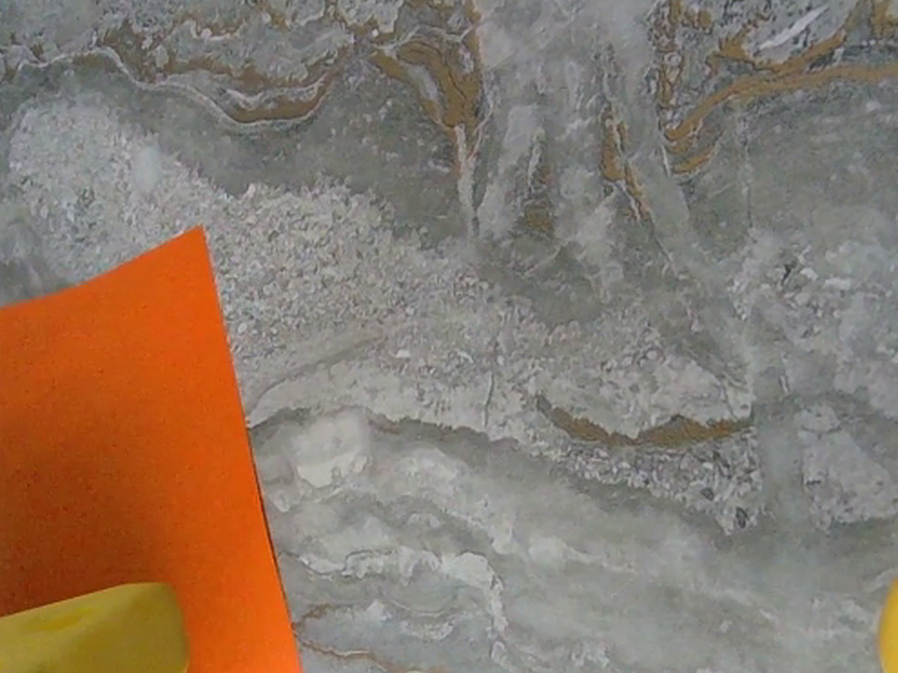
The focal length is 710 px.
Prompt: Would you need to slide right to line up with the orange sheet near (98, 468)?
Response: No

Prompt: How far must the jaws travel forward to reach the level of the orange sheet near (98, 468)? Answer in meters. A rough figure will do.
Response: 0.10 meters

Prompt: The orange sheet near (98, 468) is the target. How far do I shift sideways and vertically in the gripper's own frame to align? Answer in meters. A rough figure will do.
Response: 0.12 meters left and 0.05 meters down

